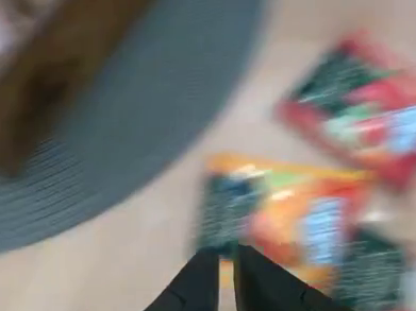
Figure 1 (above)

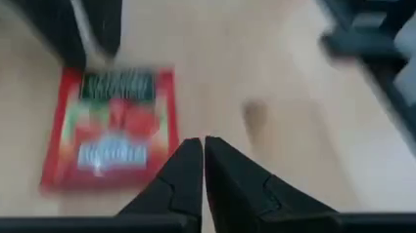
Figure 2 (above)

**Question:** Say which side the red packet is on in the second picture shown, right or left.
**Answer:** left

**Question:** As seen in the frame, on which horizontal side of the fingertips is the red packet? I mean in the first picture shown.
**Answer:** right

